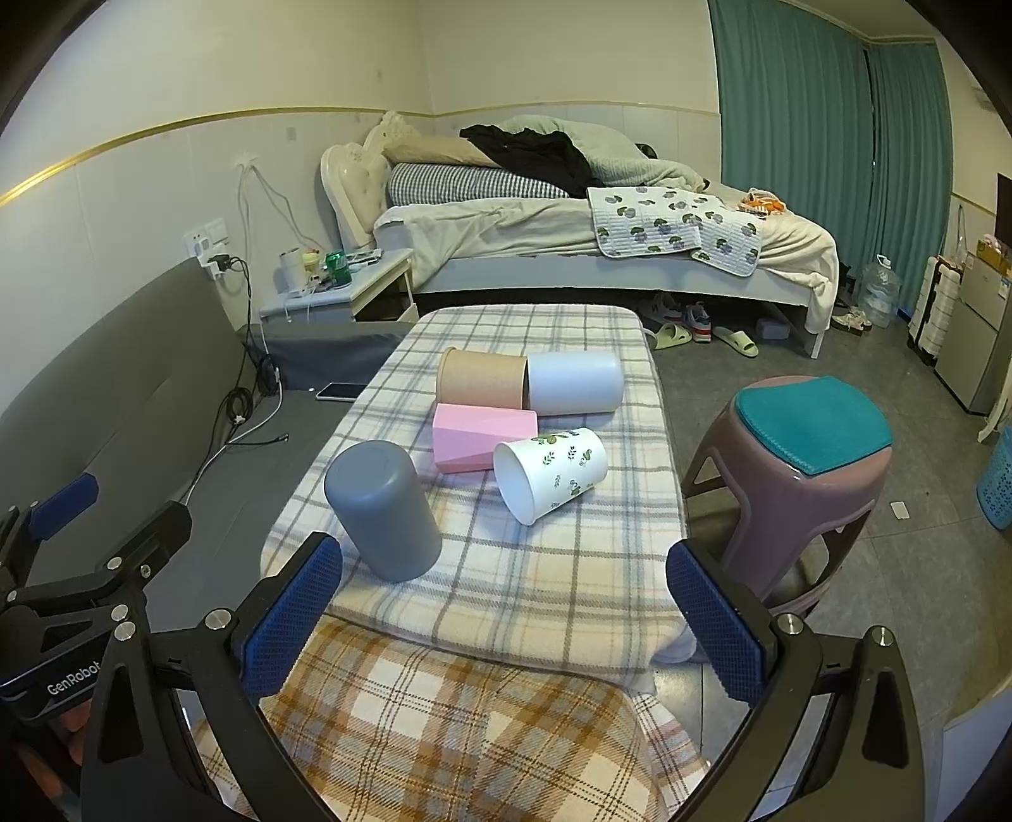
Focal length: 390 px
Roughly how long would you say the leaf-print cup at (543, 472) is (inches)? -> 3.9 in
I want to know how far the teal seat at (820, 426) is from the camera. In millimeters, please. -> 434 mm
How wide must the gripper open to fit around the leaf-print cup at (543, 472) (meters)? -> 0.059 m
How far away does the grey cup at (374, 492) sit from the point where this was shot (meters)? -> 0.246 m
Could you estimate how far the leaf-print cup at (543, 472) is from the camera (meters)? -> 0.297 m
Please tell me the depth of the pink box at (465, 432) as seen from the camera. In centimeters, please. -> 35.0 cm
